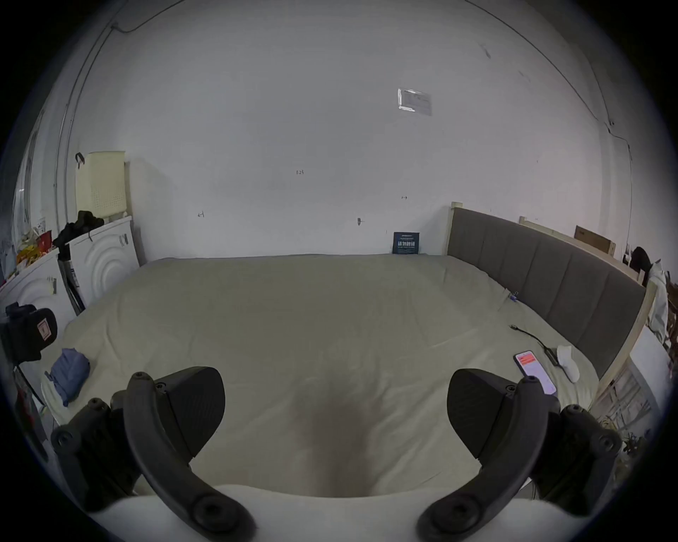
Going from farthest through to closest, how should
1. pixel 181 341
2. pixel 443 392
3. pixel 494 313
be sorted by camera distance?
pixel 494 313 > pixel 181 341 > pixel 443 392

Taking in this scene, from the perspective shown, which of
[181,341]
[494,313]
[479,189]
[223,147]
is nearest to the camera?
[181,341]

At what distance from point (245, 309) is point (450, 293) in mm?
726

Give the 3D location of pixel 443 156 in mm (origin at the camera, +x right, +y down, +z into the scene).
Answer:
(650, -719, 1012)

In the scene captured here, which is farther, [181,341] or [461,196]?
[461,196]

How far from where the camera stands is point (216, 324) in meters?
0.515

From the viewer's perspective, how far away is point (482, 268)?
2.681ft

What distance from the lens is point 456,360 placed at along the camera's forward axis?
0.406 m

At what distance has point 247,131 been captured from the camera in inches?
34.36

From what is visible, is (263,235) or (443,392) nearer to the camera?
(443,392)

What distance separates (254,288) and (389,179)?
0.923 metres

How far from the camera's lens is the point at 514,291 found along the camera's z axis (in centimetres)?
60.4

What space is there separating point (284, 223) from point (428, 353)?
3.218 ft

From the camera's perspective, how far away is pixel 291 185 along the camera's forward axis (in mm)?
1027

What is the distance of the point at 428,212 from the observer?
45.29 inches

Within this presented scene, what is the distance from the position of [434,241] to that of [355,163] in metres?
0.708

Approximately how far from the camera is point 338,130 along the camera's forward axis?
36.56 inches

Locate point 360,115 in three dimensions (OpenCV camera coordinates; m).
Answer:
(0.116, -0.873, 0.900)

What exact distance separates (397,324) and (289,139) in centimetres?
105.0

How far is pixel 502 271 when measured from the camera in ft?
2.242

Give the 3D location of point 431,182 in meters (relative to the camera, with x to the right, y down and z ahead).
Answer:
(0.567, -0.548, 1.076)

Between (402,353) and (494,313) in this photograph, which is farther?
(494,313)

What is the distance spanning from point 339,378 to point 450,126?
57.23 inches
